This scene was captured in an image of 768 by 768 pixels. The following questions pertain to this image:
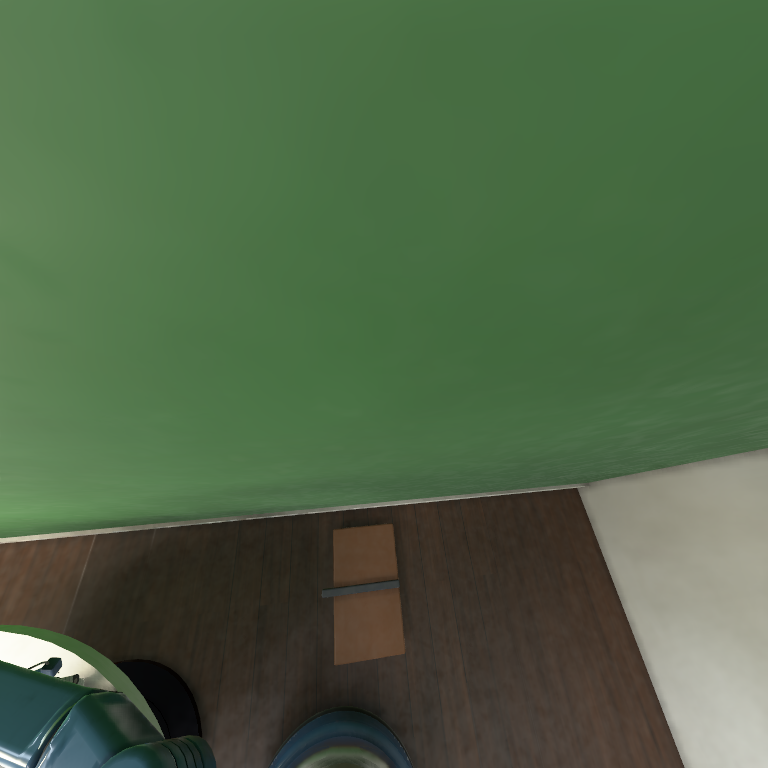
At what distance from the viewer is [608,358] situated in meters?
0.235

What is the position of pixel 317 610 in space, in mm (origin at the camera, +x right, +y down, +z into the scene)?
(-308, 1048, 1292)

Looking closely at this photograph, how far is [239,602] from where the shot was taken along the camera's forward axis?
1.276m

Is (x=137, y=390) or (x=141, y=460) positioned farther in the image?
(x=141, y=460)

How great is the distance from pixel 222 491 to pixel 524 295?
745 millimetres

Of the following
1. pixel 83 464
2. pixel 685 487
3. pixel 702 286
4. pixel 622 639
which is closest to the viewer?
pixel 702 286

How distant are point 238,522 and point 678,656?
2.059 metres

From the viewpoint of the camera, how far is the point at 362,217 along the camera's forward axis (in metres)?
0.109

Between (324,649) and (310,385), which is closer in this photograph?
(310,385)

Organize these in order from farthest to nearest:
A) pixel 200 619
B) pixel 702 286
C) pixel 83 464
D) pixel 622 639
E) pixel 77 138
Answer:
pixel 622 639 → pixel 200 619 → pixel 83 464 → pixel 702 286 → pixel 77 138

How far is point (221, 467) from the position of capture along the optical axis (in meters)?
0.448

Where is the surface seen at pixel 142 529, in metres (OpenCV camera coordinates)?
(-1.158, 0.698, 1.340)

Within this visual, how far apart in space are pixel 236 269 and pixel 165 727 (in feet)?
5.957

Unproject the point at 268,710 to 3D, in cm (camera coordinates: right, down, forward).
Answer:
(-46.7, 132.1, 113.1)

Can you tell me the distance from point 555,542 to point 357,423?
1.760m

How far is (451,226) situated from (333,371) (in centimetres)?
12.9

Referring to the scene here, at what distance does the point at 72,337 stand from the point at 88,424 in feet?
0.510

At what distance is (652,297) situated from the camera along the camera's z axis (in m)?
0.169

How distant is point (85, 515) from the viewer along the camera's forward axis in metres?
0.808

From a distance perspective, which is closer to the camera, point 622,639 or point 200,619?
point 200,619

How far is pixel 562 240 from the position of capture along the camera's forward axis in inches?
4.98

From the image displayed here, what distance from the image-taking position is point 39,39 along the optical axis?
64 millimetres

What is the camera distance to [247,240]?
11.2 centimetres
